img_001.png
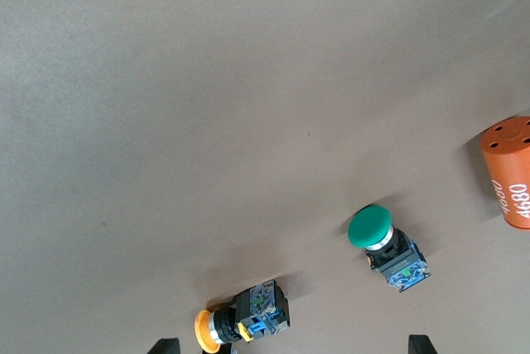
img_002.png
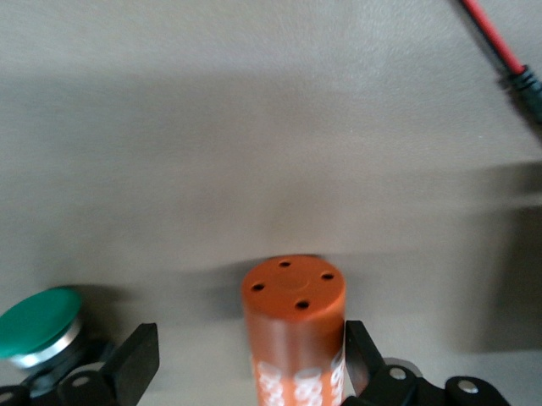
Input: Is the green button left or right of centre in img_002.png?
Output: left
